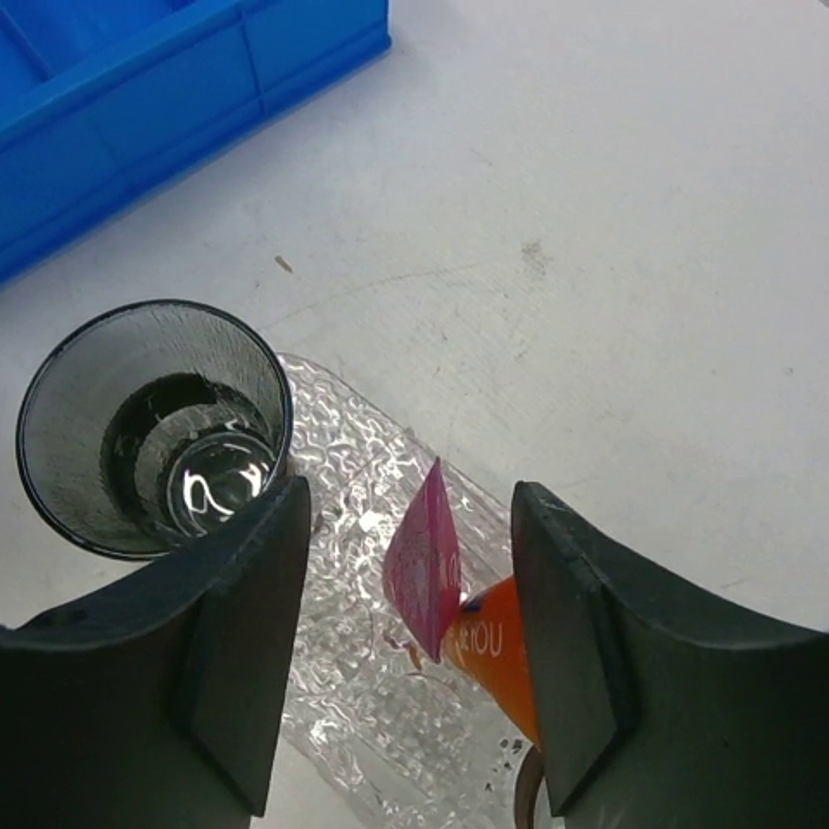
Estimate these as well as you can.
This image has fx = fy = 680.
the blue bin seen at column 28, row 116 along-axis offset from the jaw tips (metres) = 0.181
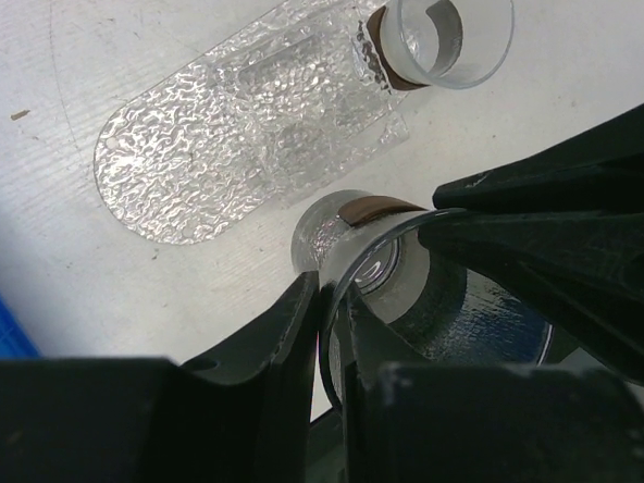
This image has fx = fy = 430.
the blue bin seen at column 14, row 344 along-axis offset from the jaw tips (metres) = 0.045
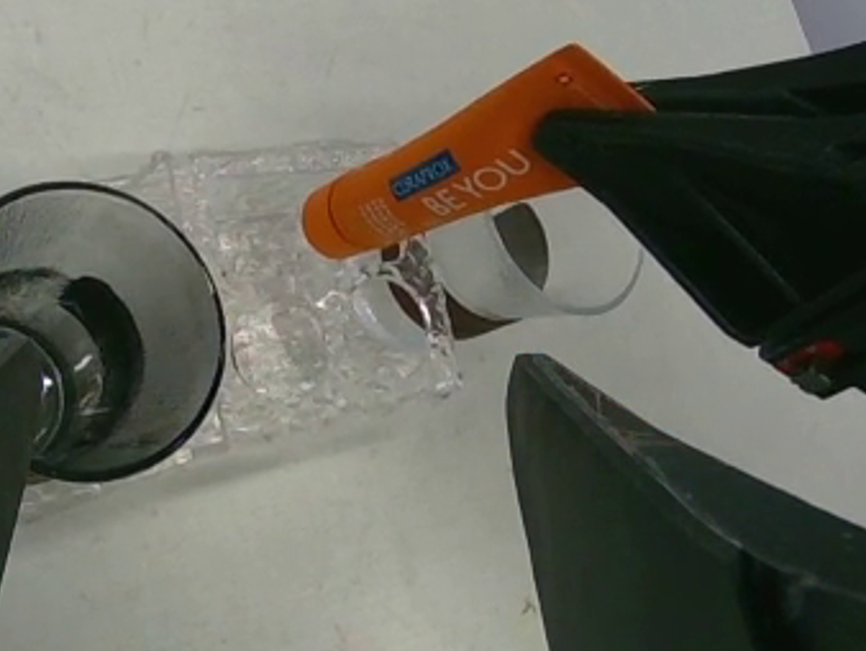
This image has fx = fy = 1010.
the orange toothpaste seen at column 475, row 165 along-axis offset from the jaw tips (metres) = 0.124
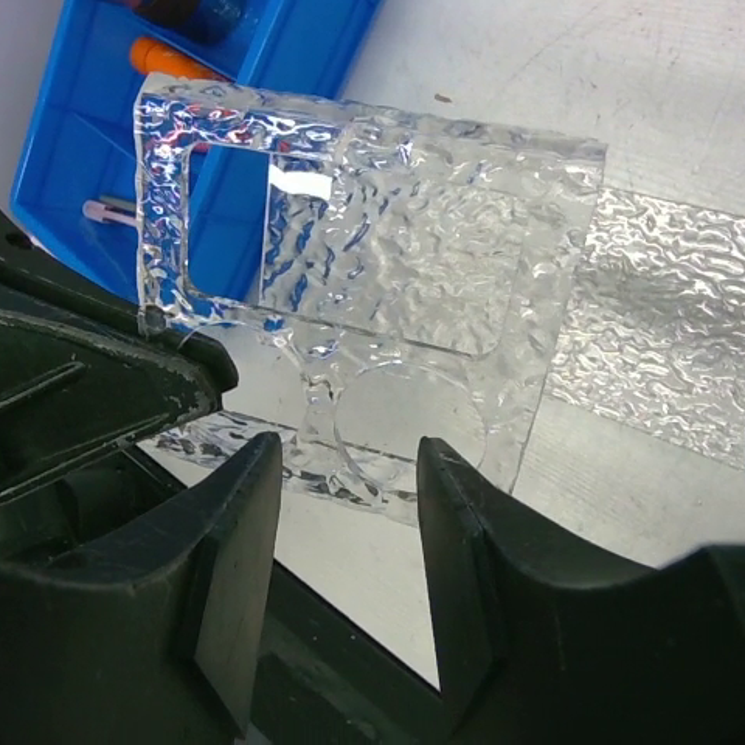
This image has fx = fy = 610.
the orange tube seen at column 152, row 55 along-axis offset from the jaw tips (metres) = 0.398
